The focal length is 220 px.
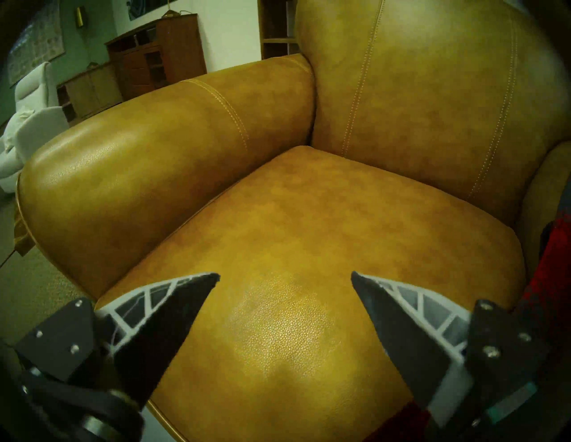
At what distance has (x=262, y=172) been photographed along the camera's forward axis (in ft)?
1.36

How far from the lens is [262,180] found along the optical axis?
0.39m

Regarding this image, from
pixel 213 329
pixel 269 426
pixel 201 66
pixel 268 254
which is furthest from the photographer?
pixel 201 66

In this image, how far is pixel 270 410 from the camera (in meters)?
0.17

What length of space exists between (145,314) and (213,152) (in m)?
0.33

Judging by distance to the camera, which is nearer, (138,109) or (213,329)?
(213,329)

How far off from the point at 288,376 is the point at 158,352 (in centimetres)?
15.9

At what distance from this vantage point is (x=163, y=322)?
0.07 m

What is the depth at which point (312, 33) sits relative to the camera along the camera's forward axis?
19.20 inches

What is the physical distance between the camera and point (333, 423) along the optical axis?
0.15 metres

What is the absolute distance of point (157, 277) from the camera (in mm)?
269

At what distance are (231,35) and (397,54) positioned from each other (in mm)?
1898

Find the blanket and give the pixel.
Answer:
[556, 247]

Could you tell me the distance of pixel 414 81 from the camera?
0.37 meters

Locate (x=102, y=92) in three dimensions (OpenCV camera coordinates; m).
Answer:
(-2.575, -1.791, 2.567)

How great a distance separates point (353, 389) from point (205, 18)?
2.58 metres

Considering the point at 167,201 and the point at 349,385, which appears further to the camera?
the point at 167,201

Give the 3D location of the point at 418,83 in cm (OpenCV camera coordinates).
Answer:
(25.7, -25.3, 36.3)
